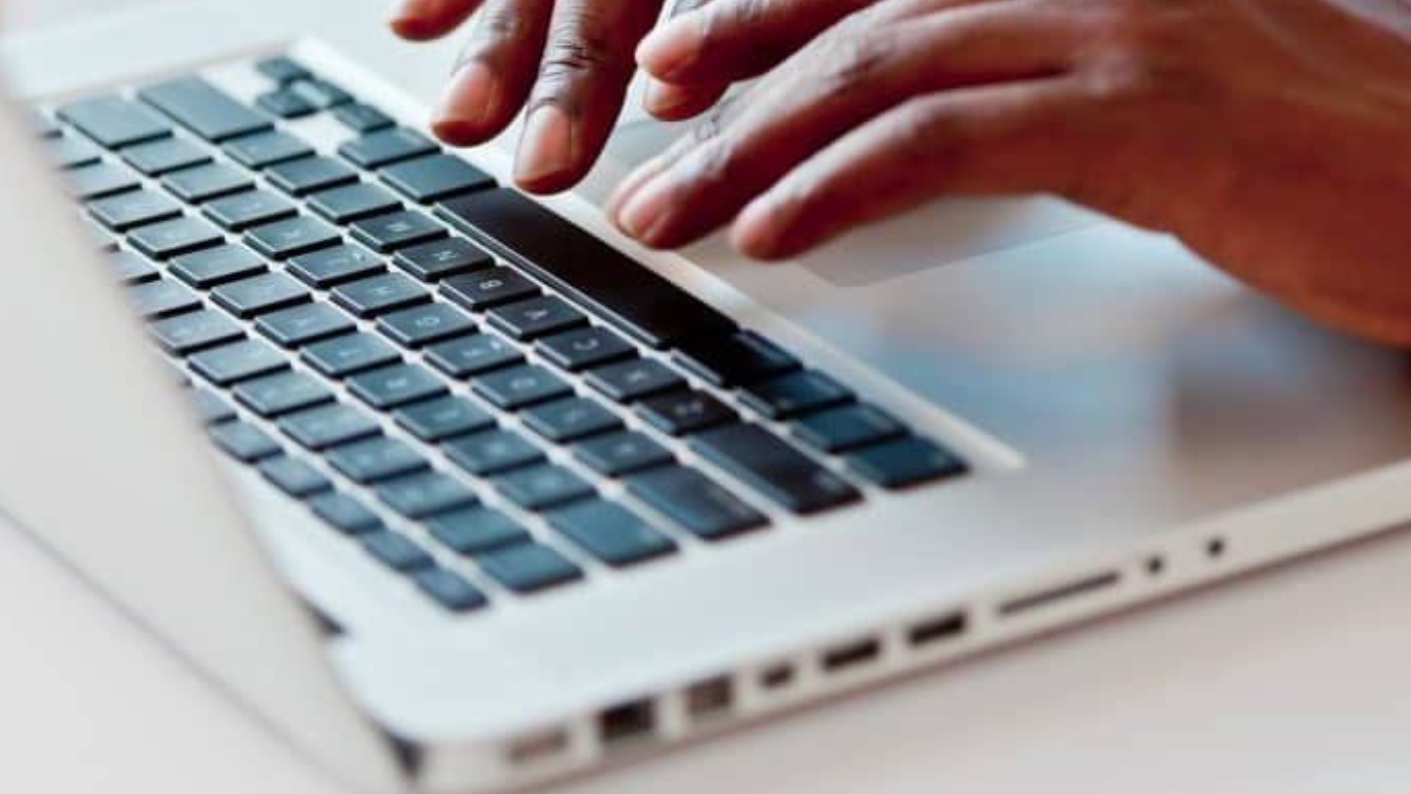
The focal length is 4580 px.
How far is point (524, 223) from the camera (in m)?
0.929
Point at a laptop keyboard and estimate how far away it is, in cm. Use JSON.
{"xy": [450, 343], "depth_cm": 87.2}
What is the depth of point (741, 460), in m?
0.822
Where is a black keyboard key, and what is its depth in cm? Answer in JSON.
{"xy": [588, 267], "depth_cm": 90.6}
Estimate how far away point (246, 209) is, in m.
0.947
